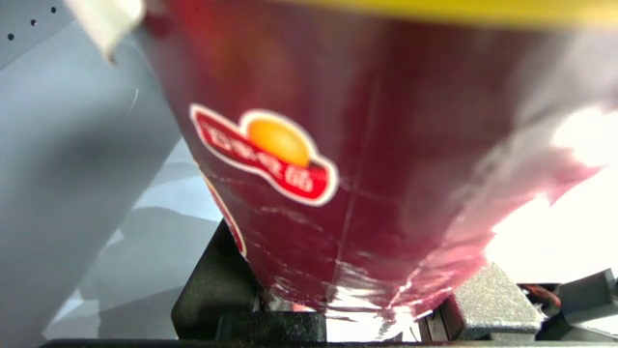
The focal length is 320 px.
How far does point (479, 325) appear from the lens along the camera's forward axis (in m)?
0.069

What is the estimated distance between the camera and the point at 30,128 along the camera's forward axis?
25.3cm

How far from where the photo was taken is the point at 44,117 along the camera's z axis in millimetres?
262

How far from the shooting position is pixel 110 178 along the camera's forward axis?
0.844 feet

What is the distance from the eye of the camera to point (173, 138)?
0.288 metres

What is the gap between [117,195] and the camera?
252 mm
